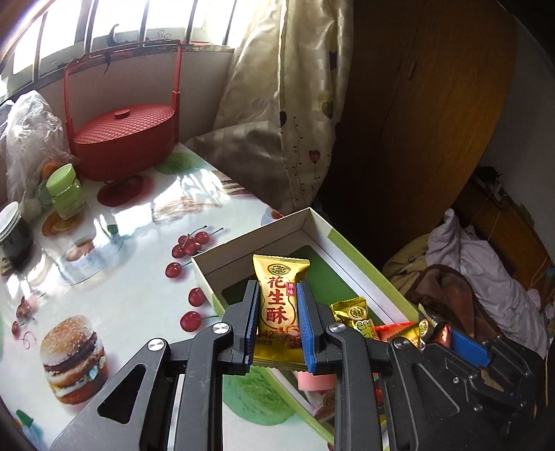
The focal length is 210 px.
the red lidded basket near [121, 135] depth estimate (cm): 23.7
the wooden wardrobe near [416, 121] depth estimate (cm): 56.4
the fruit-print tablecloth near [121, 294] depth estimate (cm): 16.2
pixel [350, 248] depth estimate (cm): 22.2
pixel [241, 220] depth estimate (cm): 26.3
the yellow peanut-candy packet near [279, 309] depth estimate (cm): 11.2
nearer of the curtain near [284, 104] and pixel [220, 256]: pixel [220, 256]
